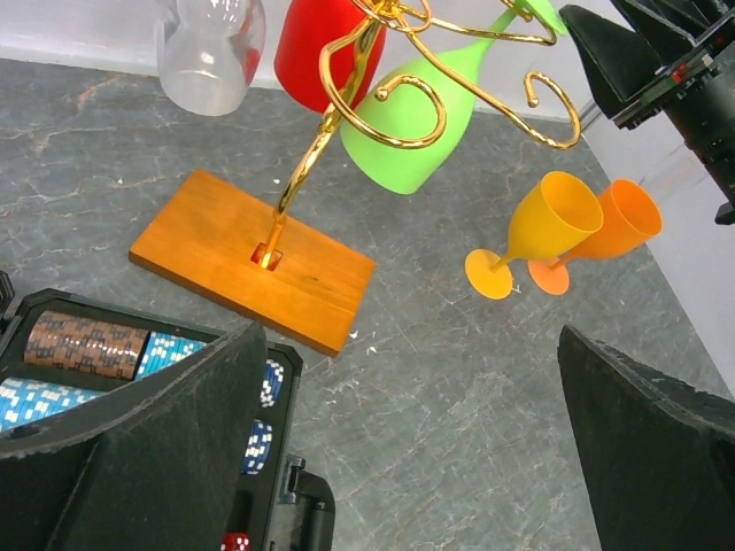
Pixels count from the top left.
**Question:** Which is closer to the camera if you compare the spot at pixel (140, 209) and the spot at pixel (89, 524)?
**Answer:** the spot at pixel (89, 524)

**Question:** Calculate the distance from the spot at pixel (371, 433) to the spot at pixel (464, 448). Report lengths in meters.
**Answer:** about 0.105m

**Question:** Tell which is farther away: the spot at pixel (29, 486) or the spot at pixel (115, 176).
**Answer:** the spot at pixel (115, 176)

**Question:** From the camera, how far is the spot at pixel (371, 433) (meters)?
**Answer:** about 0.482m

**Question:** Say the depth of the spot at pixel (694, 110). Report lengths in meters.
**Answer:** about 0.311m

